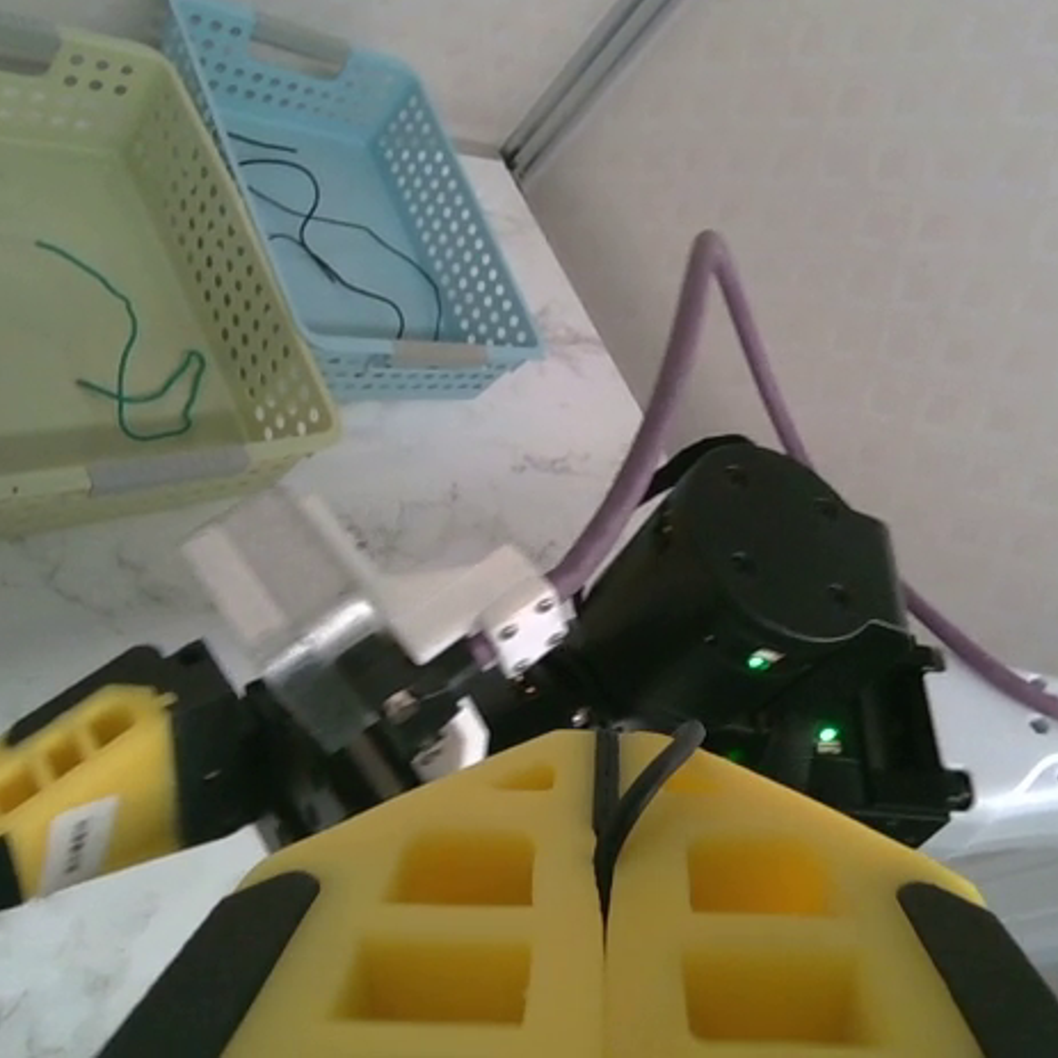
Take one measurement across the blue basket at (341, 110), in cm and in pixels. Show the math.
Actual size ≈ 30.9 cm
Opposite edges: (268, 16), (454, 396)
Size in the image = √((454 − 268)² + (396 − 16)²) = 423 px
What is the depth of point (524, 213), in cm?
90.8
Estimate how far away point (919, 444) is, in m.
0.786
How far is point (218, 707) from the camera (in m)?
0.220
